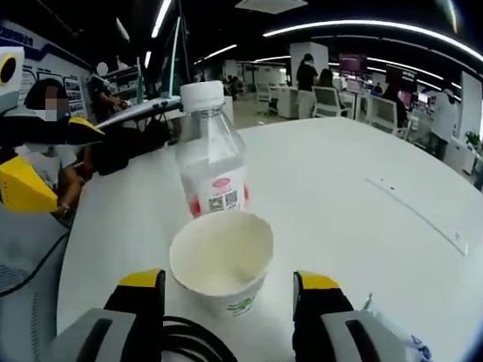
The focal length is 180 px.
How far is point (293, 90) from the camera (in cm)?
322.1
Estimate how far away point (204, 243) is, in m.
0.138
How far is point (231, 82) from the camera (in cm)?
493.4
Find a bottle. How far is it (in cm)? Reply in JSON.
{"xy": [210, 150], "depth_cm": 13.1}
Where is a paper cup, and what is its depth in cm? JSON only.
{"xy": [233, 243], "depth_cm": 14.2}
